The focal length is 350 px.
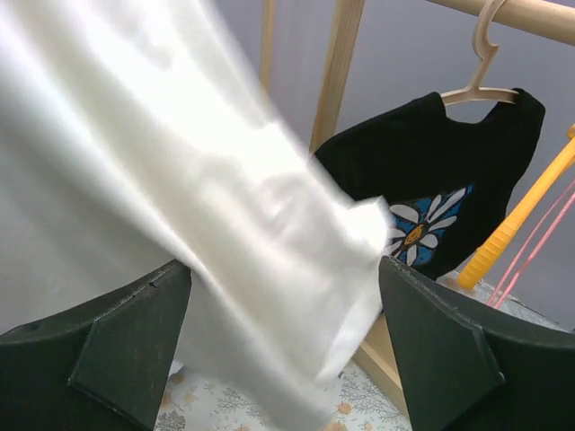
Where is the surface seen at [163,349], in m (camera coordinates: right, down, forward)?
(-0.041, 0.043, 0.117)

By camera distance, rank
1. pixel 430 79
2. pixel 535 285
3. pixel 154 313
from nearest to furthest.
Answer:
1. pixel 154 313
2. pixel 430 79
3. pixel 535 285

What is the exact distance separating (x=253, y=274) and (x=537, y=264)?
80.3 cm

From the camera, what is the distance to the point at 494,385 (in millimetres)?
65

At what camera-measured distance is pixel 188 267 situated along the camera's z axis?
140mm

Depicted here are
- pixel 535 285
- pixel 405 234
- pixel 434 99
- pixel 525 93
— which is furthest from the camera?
pixel 535 285

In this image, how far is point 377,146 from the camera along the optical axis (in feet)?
1.307

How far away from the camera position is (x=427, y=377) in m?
0.098

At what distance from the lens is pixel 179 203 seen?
15.3cm

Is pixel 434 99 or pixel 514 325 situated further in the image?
pixel 434 99

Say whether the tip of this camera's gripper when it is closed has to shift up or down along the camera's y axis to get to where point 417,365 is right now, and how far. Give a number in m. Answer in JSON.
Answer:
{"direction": "down", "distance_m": 0.025}

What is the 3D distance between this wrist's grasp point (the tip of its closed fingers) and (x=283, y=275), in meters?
0.020

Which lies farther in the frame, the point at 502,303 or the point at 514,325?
the point at 502,303

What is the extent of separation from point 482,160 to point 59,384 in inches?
22.20

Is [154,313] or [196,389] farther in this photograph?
[196,389]

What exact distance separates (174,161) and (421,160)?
1.225 ft

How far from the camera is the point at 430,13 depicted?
1.998ft

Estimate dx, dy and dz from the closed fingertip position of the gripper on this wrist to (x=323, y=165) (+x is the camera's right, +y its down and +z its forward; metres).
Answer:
(0.040, -0.077, 0.233)

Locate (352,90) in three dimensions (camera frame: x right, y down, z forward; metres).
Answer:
(0.141, -0.281, 0.765)

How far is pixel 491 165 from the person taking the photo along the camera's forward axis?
0.533m

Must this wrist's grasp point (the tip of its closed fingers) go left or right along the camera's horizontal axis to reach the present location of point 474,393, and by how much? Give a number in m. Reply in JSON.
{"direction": "right", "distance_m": 0.040}

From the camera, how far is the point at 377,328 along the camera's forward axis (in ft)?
2.259

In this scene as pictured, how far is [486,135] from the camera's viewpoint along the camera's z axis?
18.36 inches

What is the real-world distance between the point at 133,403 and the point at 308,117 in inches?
32.96

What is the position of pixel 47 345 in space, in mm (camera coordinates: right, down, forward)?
(-42, 22, 61)

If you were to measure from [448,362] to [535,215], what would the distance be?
0.769m

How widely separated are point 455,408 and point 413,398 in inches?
1.14
